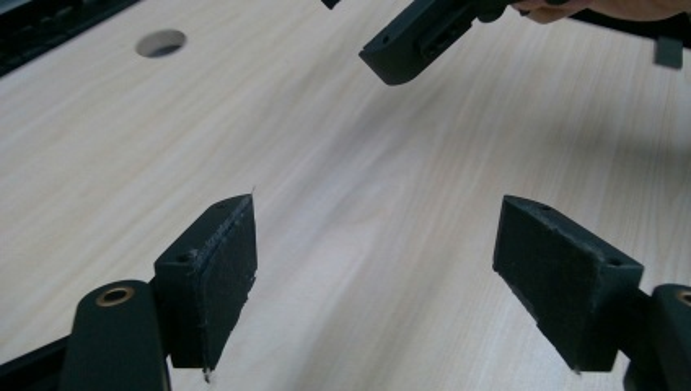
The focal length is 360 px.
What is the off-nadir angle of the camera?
34°.
